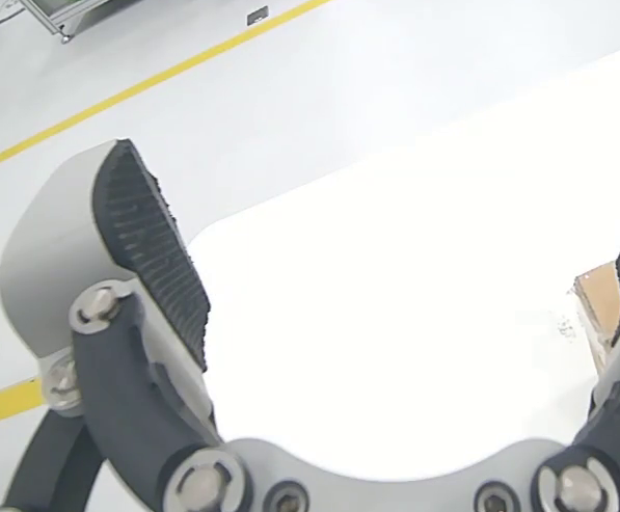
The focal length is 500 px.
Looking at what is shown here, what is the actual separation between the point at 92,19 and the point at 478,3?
8.764 feet

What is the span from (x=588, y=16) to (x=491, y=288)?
138.1 cm

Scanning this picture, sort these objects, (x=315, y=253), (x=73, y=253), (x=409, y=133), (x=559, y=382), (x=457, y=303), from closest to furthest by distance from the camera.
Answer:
(x=73, y=253)
(x=559, y=382)
(x=457, y=303)
(x=315, y=253)
(x=409, y=133)

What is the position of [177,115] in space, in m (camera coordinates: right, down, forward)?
(-0.551, -0.577, 2.093)

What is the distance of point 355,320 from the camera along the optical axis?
494mm

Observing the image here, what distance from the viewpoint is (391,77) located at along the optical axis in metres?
1.616

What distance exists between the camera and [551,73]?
1.302 m

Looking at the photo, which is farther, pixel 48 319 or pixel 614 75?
pixel 614 75

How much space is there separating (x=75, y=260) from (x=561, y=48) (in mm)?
1600

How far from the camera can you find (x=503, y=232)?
0.460 m

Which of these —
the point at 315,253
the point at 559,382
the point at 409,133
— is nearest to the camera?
the point at 559,382

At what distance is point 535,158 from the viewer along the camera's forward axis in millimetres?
479

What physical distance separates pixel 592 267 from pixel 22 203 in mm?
2349

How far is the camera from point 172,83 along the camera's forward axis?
2.265 metres

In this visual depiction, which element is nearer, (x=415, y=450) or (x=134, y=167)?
(x=134, y=167)

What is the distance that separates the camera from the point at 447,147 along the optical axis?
544mm

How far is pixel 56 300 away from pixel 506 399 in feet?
1.212

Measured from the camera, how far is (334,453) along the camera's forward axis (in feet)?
1.443

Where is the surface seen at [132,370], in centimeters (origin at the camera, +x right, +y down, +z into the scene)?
(-2.5, 1.6, 8.1)

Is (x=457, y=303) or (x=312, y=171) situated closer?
(x=457, y=303)

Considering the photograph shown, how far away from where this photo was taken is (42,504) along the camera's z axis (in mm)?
82

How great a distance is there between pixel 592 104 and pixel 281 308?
397mm

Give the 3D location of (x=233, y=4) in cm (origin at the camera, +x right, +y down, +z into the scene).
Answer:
(-41.5, -128.6, 247.2)
